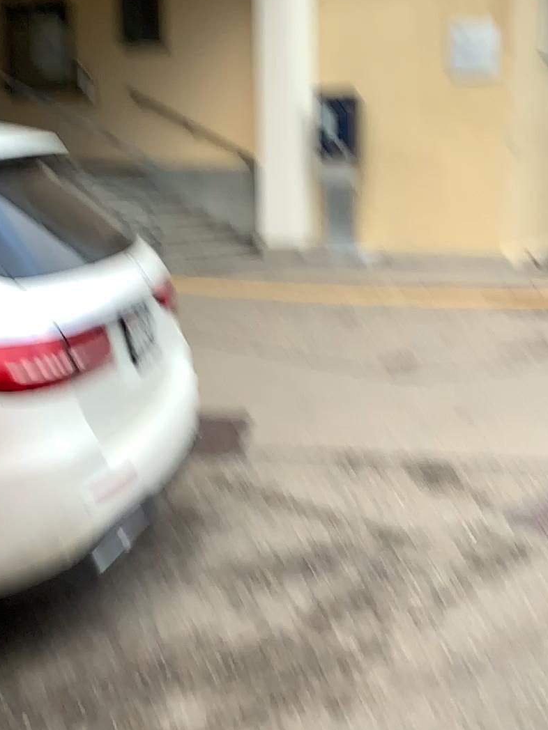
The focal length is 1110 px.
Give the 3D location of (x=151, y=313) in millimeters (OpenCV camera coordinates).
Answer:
(-378, -159, 3476)

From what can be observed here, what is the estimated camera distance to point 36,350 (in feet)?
8.93

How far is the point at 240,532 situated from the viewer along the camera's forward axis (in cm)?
385

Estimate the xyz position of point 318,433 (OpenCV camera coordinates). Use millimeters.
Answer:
(194, 297, 4796)

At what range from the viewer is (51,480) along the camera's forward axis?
2673 mm

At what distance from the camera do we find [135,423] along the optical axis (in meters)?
3.10

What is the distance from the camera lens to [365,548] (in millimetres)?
3741

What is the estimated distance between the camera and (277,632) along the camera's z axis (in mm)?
3164

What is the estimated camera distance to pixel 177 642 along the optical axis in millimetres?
3102

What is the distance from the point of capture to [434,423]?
4.88 metres

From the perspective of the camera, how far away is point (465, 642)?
3.12 m
